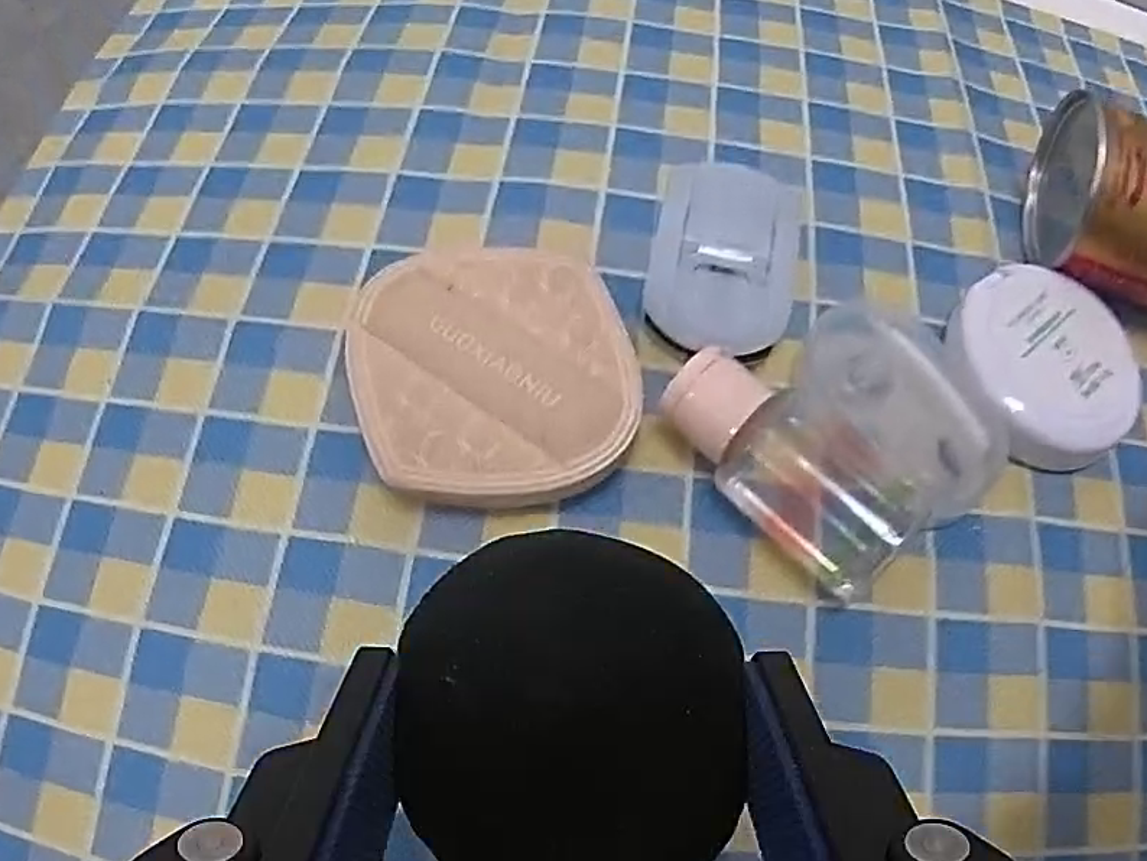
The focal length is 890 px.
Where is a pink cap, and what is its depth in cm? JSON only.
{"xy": [712, 396], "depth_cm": 19.1}
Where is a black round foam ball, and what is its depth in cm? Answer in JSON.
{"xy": [568, 676], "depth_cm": 11.6}
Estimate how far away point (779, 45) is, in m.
0.277
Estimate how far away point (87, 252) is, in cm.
22.9
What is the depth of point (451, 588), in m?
0.122
